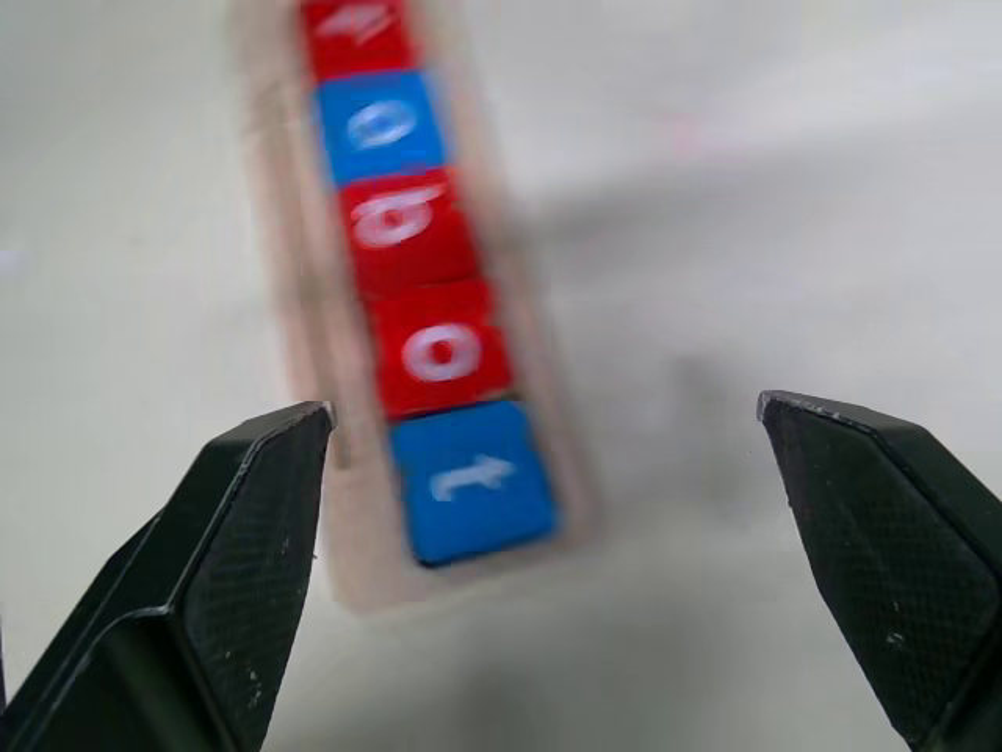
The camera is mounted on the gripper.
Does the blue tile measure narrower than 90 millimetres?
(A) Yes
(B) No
(A) Yes
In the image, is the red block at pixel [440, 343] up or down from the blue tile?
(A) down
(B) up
(B) up
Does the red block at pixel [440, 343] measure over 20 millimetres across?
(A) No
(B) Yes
(B) Yes
